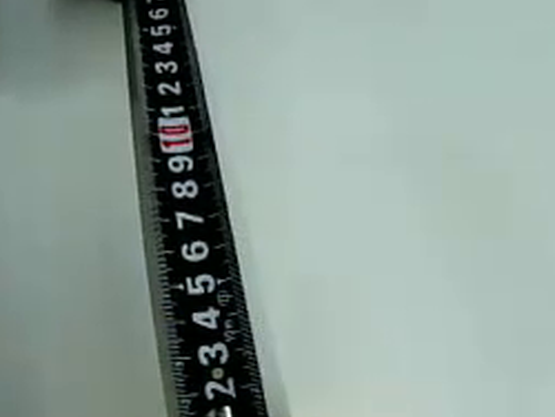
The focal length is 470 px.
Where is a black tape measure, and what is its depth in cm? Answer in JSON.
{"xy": [196, 285], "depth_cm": 12.2}
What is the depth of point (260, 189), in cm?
15.3
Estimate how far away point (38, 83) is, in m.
0.171
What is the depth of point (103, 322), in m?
0.138
